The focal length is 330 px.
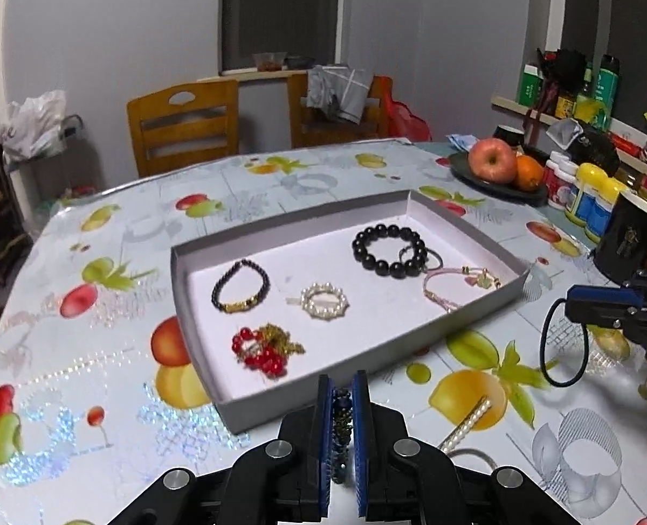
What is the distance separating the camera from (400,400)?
208 millimetres

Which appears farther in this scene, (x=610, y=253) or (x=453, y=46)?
(x=453, y=46)

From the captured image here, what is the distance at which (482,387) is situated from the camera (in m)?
0.21

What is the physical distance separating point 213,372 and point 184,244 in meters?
0.14

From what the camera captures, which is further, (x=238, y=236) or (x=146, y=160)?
(x=146, y=160)

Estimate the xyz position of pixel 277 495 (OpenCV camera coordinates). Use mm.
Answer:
(-11, 51, 60)

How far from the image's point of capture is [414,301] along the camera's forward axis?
289 mm

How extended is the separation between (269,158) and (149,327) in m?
0.45

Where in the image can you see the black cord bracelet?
(563,343)

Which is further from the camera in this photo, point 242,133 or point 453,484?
point 242,133

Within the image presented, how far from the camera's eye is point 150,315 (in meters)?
0.27

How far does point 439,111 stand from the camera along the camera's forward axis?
51.51 inches

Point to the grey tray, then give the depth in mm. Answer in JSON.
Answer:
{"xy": [290, 395], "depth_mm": 187}

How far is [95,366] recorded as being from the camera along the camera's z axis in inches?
8.73

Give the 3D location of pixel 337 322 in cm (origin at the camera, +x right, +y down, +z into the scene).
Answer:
(1.2, 4.9, 26.8)

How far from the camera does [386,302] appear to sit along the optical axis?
0.29m

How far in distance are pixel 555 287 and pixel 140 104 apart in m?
1.29

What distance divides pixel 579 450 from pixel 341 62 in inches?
61.64

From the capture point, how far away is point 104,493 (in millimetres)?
138
